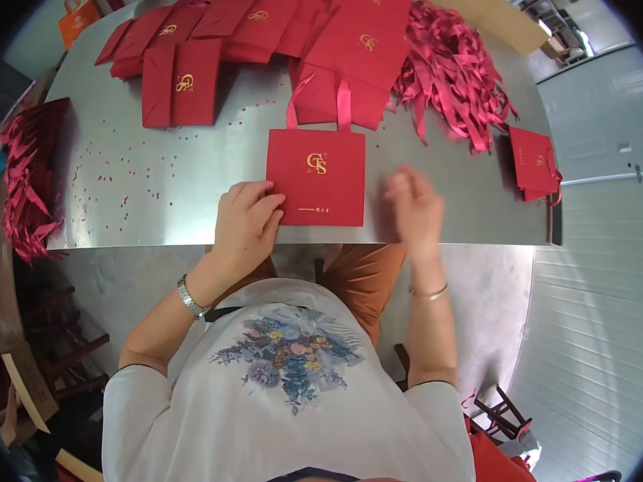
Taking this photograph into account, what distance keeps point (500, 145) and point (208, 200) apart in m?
0.611

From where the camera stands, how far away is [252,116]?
33.6cm

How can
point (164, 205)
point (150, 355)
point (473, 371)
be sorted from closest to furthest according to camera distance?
point (150, 355) → point (164, 205) → point (473, 371)

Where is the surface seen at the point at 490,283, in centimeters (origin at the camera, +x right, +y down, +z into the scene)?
(113.2, 26.8, 135.0)

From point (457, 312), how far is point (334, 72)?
147.8cm

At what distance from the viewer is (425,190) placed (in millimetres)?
295

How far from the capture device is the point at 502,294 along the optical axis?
1.395 m

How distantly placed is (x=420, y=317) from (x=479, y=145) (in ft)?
1.132

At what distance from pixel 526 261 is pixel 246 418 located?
7.173 feet

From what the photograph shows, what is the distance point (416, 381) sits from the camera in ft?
1.043

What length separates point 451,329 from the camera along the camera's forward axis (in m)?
0.304

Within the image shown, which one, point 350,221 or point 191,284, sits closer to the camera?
point 191,284

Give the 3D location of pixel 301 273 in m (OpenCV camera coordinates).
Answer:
(-0.093, 0.153, 1.148)

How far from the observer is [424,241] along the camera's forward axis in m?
0.287

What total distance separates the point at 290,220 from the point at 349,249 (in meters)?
0.236

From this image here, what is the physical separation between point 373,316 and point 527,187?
1.539 feet

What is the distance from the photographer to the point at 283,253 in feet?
3.693

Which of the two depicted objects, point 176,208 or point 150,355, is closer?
point 150,355

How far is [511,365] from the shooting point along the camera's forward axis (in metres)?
1.449

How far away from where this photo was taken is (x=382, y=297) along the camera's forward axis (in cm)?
53.2

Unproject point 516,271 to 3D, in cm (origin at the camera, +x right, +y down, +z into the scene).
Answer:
(150.2, 21.3, 144.9)

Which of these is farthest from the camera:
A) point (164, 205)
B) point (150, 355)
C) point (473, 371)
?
point (473, 371)
